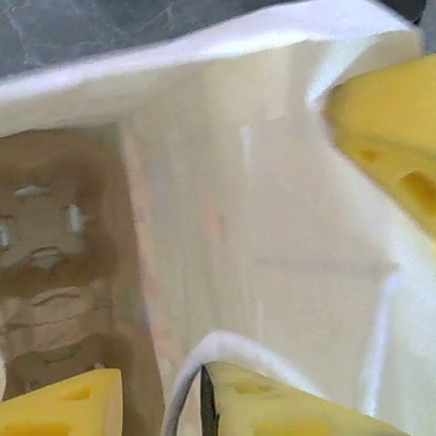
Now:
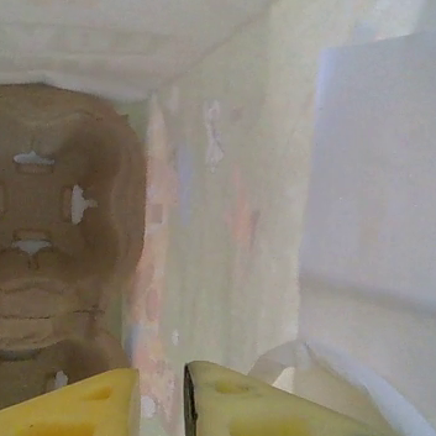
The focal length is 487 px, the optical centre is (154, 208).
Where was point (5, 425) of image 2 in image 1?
on the gripper
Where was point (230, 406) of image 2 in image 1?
on the gripper
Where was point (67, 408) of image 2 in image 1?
on the gripper
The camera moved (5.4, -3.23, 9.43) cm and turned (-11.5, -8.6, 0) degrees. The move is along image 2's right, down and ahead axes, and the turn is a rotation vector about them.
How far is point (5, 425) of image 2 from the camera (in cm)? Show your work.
Match in image 1: it moves with the camera, so can't triangulate
Depth by eye ~ 6.9 cm
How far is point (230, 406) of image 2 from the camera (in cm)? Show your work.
Match in image 1: it moves with the camera, so can't triangulate
Depth by eye ~ 7.2 cm
